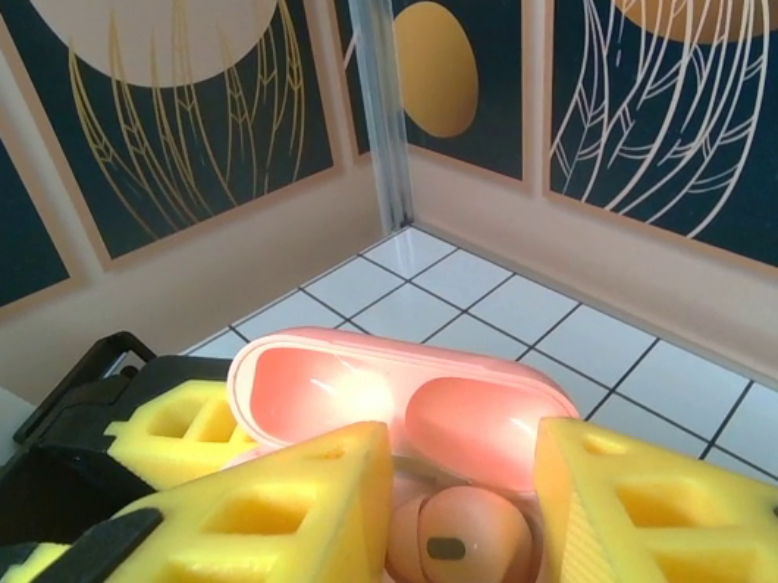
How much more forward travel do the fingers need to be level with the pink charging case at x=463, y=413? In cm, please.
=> 0.6 centimeters
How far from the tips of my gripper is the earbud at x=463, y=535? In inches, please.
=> 0.5 inches
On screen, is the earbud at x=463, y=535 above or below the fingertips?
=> below
